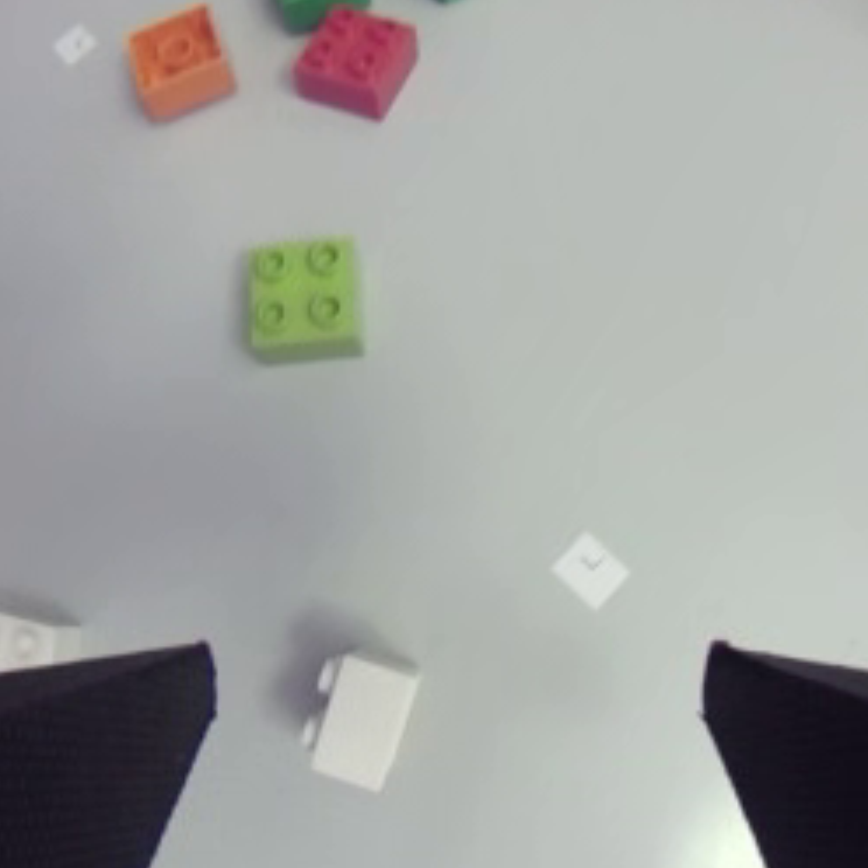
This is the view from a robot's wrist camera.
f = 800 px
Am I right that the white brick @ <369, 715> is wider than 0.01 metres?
yep
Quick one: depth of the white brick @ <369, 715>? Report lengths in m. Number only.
0.194
